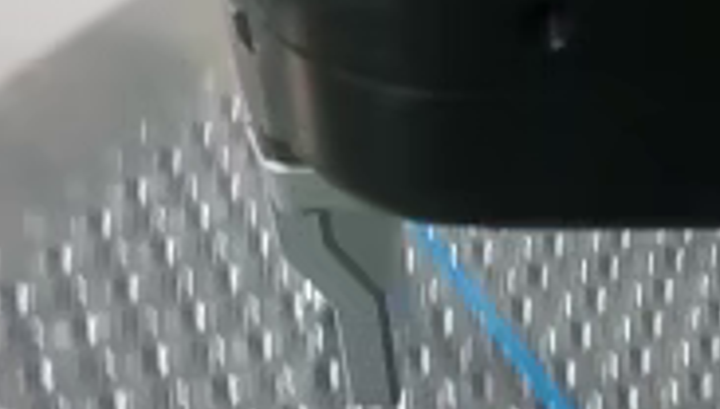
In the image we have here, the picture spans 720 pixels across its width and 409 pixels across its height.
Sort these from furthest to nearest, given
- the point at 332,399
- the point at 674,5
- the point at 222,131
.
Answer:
the point at 222,131
the point at 332,399
the point at 674,5

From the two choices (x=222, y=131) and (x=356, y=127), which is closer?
(x=356, y=127)

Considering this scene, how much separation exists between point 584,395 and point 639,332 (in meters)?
0.039

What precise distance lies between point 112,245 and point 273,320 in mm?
51

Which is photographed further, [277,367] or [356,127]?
[277,367]

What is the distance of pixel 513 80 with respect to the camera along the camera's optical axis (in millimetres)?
90

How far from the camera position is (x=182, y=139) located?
401 millimetres

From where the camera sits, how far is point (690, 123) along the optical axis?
9.1cm

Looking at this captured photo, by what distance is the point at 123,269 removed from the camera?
34.5cm

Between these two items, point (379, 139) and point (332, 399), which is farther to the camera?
point (332, 399)

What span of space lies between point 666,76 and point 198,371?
245 mm

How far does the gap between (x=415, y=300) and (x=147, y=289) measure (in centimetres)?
7.7

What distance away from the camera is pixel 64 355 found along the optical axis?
0.314 metres

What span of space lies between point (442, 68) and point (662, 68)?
0.016 meters

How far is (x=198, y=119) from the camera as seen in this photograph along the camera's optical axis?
41.3 cm

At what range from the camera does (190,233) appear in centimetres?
36.4

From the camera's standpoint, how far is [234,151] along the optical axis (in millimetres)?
402

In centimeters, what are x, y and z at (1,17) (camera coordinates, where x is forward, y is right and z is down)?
(159.9, -43.9, -22.8)

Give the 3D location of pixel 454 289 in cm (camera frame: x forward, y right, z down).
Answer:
(36.7, 2.9, 2.6)

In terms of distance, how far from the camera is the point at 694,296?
389mm

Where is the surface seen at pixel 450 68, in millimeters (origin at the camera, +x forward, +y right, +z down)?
(90, 7, -10)

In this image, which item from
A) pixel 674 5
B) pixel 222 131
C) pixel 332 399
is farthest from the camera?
pixel 222 131

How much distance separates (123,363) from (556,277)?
0.142m
